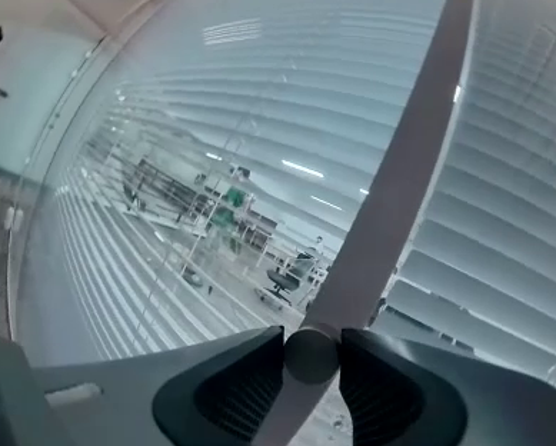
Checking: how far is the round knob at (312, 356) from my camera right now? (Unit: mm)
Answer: It's 99 mm away.
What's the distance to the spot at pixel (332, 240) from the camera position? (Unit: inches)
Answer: About 6.3 in from the camera.
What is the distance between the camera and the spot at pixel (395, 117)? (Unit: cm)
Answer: Somewhere near 15.7 cm.
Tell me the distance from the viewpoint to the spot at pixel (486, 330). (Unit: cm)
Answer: 9.2 cm, roughly.
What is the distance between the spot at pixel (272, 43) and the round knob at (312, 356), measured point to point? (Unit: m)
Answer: Around 0.373 m.
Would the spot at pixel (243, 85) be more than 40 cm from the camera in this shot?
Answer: No.
